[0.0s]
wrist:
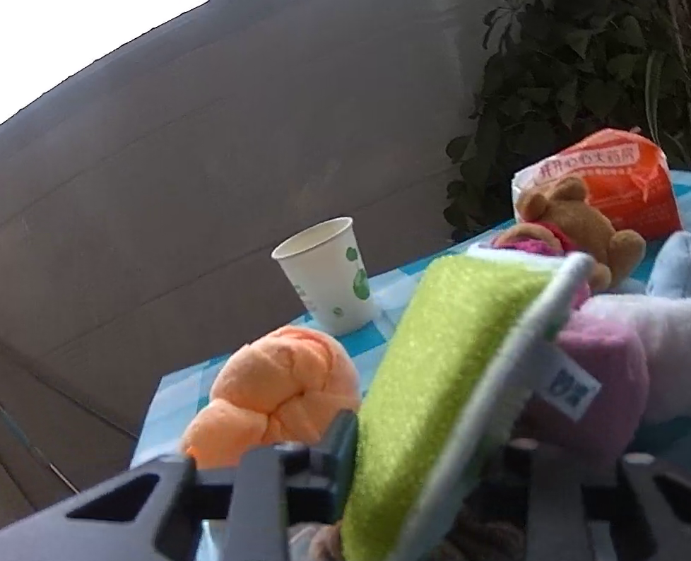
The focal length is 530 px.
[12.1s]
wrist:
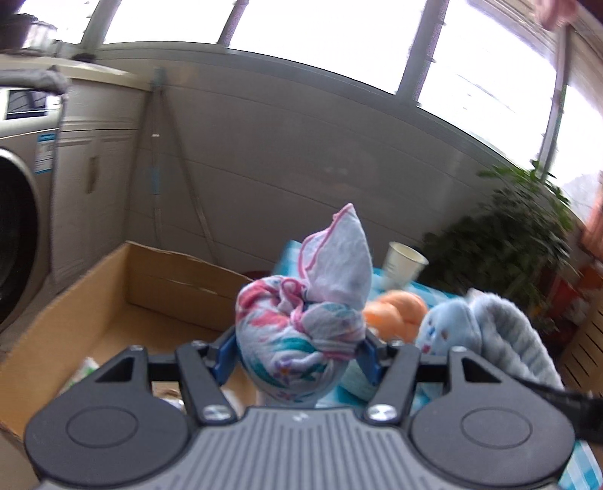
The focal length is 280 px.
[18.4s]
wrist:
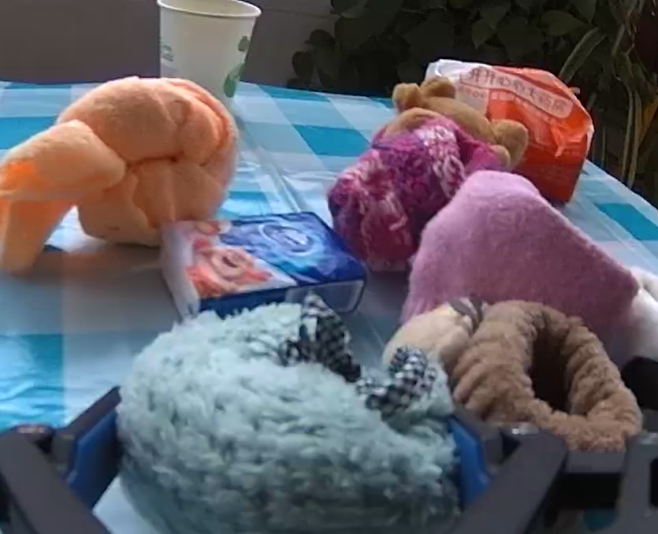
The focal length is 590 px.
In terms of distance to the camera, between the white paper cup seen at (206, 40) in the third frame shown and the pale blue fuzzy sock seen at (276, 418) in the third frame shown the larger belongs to the white paper cup.
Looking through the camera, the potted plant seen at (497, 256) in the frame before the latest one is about 77.1 cm away.
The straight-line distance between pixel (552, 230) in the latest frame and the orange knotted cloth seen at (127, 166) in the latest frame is 16.3 cm.
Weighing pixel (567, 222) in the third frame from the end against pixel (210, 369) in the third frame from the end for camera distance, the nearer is pixel (567, 222) in the third frame from the end.
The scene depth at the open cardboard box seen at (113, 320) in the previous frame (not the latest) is 31.8 cm.
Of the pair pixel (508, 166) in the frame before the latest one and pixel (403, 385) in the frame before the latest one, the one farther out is pixel (508, 166) in the frame before the latest one.
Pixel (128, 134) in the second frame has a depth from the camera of 87.1 cm.
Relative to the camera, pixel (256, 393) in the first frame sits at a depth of 25.8 cm.
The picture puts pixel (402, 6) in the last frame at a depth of 81.7 cm.
